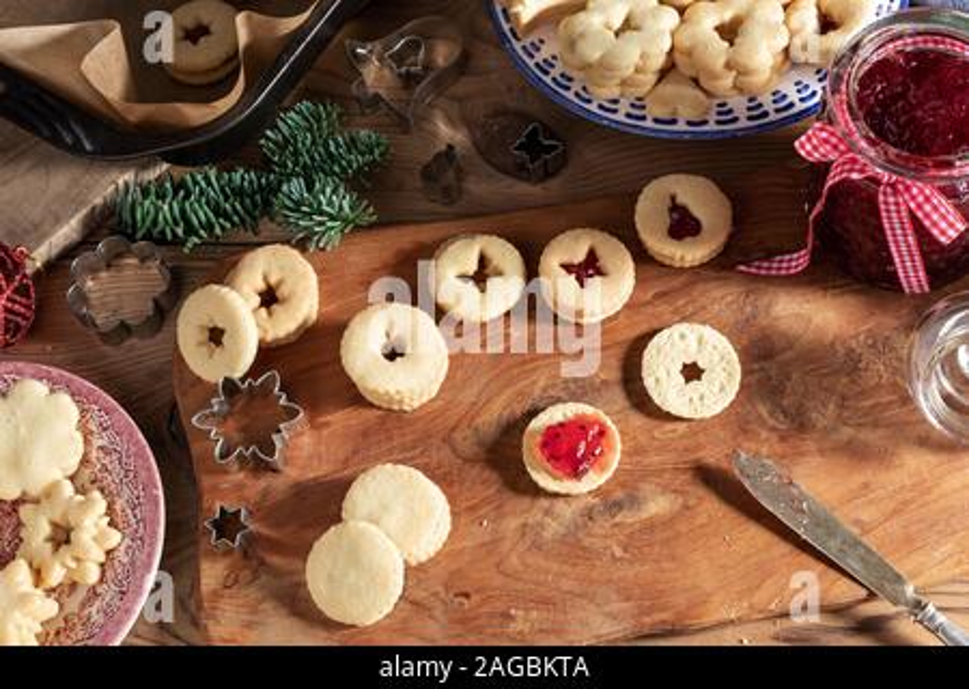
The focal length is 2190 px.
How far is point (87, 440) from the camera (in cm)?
107.6
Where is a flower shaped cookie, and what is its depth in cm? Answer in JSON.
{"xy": [67, 535], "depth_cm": 106.2}
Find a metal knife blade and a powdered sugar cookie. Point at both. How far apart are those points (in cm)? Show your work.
Metal knife blade: at (823, 530), depth ~ 103.9 cm
Powdered sugar cookie: at (401, 509), depth ~ 104.9 cm
Gap in the image plane ~ 20.0 cm
Depth gap = 104.9 - 103.9 = 1.0 cm
Distance = sqrt(gap in the image plane**2 + depth gap**2) = sqrt(20.0**2 + 1.0**2) = 20.0 cm
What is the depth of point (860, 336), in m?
1.08
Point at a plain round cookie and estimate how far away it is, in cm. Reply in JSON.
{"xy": [356, 573], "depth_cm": 103.4}
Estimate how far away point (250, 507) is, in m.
1.07
